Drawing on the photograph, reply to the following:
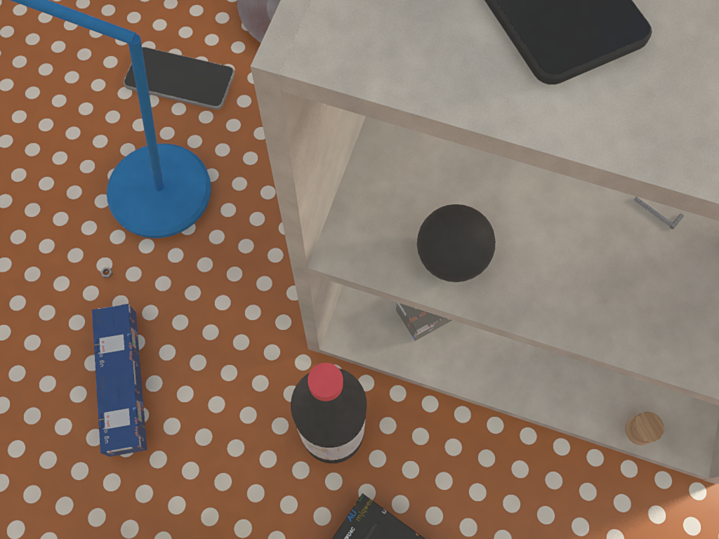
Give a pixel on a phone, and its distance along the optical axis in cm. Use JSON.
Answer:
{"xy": [184, 78], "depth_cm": 109.3}

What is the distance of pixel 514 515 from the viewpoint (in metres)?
0.898

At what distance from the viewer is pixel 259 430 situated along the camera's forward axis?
92.9 cm

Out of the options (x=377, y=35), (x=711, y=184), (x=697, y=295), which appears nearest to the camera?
(x=711, y=184)

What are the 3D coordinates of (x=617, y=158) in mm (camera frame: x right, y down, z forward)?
(131, -56, 386)

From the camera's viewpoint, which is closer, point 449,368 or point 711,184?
point 711,184

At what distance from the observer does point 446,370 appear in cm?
94.2

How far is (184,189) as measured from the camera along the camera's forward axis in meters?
1.021

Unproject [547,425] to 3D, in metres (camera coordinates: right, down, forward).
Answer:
(0.228, 0.190, 0.923)

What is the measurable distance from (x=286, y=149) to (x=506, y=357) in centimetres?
55.7

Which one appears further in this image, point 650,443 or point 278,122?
point 650,443

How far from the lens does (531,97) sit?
398mm

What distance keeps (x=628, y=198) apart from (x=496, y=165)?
124 mm

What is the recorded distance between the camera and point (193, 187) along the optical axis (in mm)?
1023

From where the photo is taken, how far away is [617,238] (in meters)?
0.689

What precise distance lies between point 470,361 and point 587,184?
1.038 ft

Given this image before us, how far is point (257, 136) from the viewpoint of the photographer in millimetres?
1071

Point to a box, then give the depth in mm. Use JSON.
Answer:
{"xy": [119, 381], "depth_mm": 910}

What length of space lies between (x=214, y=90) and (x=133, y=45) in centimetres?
38.5
